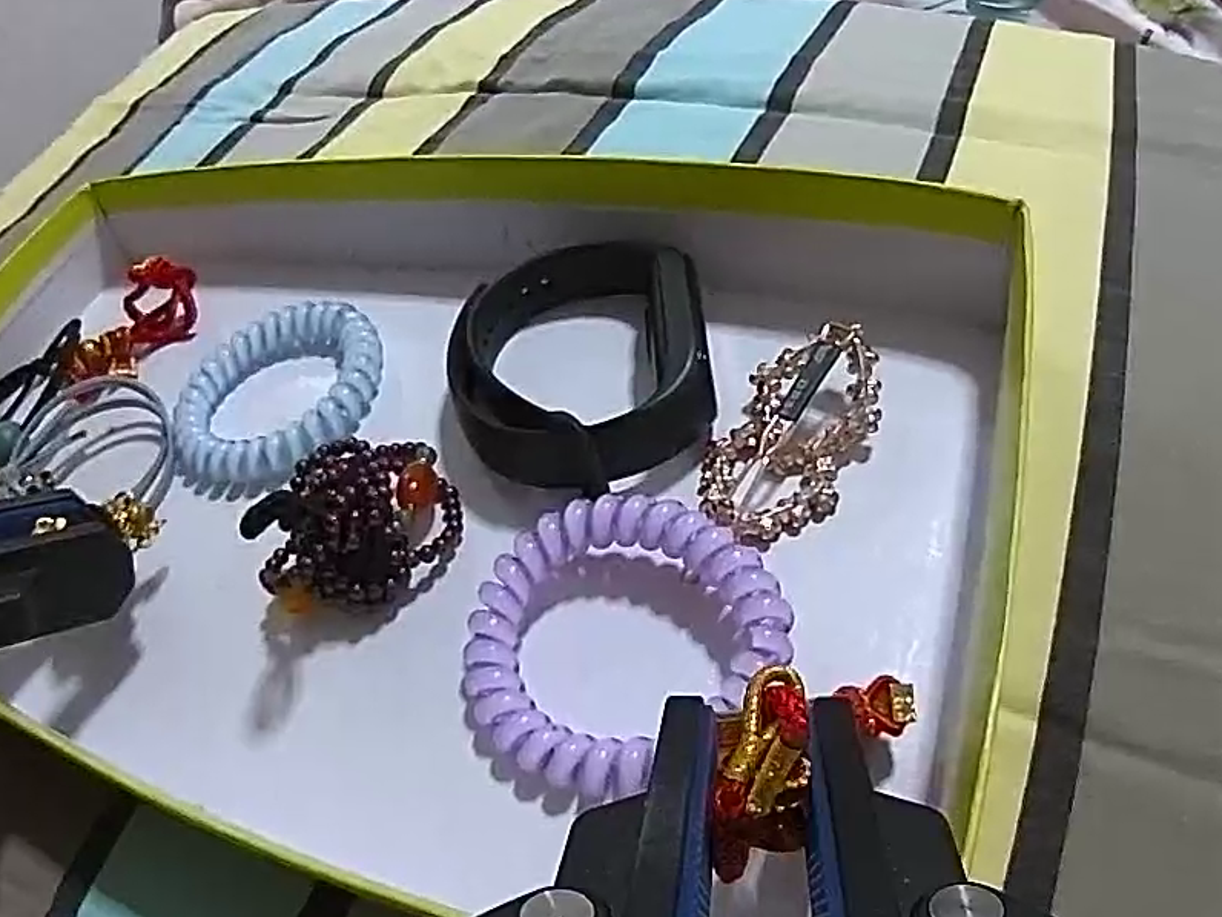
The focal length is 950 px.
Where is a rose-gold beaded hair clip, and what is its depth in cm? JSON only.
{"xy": [769, 476], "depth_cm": 17.7}
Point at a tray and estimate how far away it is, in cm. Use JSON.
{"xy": [317, 733], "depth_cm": 15.0}
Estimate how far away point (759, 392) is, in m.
0.185
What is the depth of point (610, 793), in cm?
13.8
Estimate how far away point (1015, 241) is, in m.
0.178
